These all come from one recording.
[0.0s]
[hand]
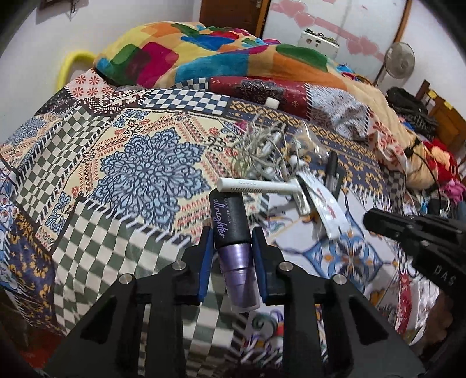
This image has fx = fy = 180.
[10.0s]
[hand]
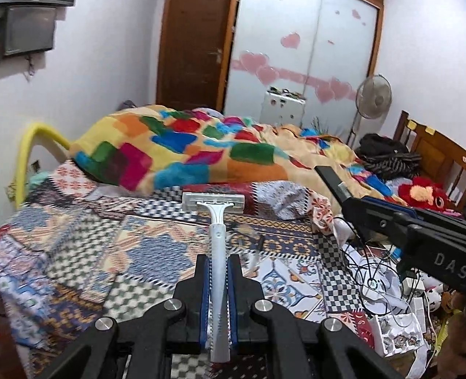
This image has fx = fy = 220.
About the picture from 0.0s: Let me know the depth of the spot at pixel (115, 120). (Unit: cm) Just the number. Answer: 21.8
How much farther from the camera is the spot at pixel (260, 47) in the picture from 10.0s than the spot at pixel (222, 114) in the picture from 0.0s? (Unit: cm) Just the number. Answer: 158.2
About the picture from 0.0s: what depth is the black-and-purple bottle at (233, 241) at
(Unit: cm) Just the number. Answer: 10.7
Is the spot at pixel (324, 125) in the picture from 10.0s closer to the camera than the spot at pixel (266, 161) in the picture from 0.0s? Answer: Nope.
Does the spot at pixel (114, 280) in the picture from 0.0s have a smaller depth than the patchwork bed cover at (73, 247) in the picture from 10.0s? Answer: Yep.
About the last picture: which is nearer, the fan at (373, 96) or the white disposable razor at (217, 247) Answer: white disposable razor
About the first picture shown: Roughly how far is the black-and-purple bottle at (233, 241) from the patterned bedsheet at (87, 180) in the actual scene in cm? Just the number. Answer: 17.9
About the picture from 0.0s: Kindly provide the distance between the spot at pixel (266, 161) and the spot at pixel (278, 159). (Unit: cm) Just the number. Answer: 1.6
